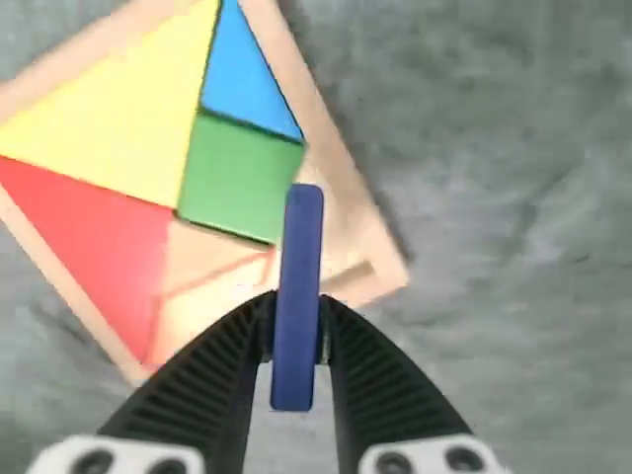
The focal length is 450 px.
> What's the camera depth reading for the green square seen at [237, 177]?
152 mm
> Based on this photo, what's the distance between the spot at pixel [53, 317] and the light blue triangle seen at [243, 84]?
134 mm
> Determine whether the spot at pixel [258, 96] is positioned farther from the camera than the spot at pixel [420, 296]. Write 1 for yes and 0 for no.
0
